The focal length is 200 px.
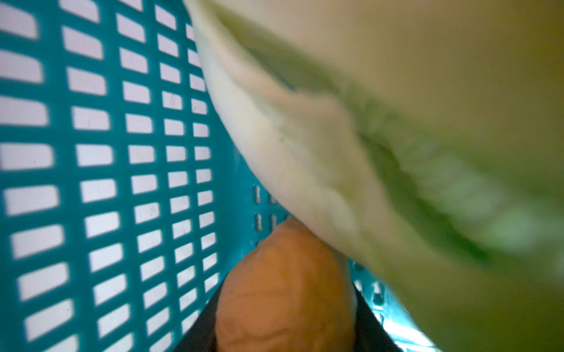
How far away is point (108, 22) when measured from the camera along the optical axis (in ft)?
0.247

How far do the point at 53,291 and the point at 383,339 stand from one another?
12.0cm

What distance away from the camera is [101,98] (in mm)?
76

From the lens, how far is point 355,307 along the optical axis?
0.229 feet

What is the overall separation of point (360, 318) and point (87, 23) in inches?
5.42

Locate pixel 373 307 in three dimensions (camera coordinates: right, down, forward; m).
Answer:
(0.049, 0.069, 0.107)

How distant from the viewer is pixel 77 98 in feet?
0.234

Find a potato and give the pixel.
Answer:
(283, 289)

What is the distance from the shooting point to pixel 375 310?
10.7 centimetres

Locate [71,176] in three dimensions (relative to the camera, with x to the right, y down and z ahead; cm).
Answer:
(-8.0, 0.1, 7.4)

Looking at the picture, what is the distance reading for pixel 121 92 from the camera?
80 millimetres

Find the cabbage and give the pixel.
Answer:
[397, 122]

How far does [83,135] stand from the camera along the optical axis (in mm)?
74

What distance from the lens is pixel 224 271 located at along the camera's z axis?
0.144 metres

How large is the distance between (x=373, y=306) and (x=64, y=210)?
0.146 metres
